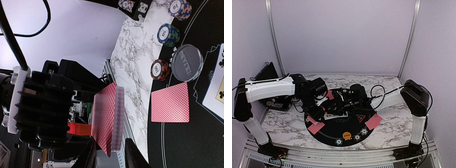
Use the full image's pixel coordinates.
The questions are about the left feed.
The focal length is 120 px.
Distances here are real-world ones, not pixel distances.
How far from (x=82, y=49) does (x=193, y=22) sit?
1.735 ft

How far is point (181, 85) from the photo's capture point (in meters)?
0.173

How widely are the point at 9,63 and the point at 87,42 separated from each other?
0.502 meters

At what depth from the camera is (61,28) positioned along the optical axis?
1.647ft

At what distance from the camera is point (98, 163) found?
556 millimetres

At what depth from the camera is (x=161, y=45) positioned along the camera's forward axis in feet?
0.776

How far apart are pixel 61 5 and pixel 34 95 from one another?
55.4cm

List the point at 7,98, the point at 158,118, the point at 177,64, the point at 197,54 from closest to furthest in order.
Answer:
the point at 7,98 → the point at 197,54 → the point at 177,64 → the point at 158,118

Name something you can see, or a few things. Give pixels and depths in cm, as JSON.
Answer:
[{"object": "red-backed card deck", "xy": [106, 119], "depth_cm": 11.2}]

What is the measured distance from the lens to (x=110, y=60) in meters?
0.571

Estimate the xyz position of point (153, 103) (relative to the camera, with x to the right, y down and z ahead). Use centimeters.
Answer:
(9.2, 4.1, 23.8)

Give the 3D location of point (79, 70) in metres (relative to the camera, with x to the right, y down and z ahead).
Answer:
(-0.033, -0.014, 0.130)

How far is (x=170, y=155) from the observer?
165 mm

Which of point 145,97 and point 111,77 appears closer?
point 145,97

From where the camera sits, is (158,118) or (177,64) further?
(158,118)

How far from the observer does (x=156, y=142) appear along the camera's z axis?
0.677ft

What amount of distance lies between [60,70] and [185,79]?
0.172 meters

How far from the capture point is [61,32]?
517 mm
